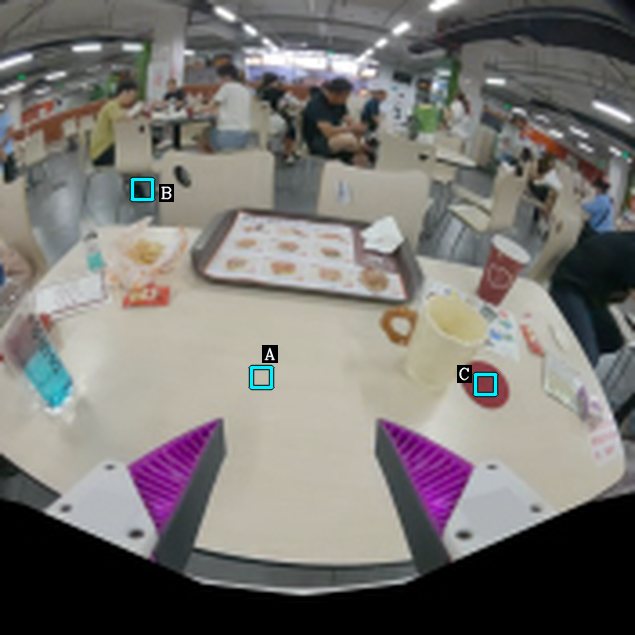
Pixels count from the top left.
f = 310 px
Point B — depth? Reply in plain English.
It's about 2396 mm away.
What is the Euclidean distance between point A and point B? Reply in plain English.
About 2815 mm.
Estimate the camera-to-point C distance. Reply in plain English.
The camera is 422 mm from point C.
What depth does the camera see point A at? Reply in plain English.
The camera is 387 mm from point A.
